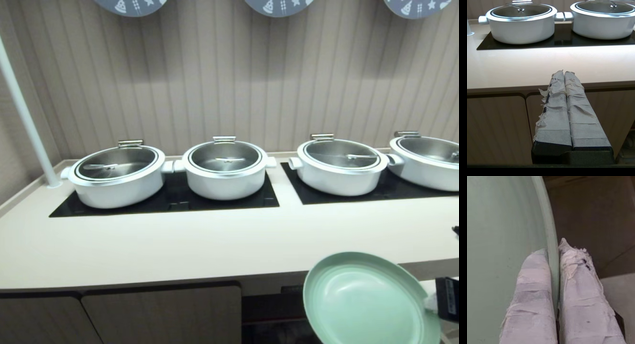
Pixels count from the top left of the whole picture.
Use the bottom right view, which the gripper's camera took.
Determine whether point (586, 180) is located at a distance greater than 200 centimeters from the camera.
nope

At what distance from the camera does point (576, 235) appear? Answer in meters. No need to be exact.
1.19 meters

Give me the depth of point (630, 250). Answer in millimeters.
1159 millimeters

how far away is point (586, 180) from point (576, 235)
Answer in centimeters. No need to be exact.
19 centimeters

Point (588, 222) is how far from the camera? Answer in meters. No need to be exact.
1.18 meters

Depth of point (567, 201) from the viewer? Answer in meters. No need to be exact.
1.19 meters

